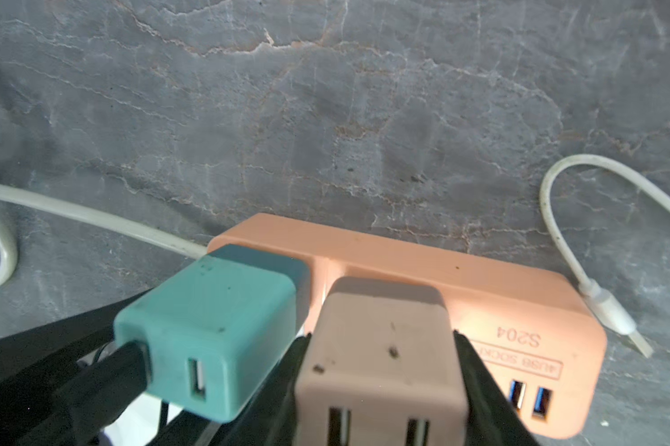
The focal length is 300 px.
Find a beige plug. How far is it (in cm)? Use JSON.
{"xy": [377, 376], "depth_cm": 6.6}
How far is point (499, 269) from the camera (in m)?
0.125
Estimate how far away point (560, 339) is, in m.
0.104
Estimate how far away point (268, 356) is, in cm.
9.3
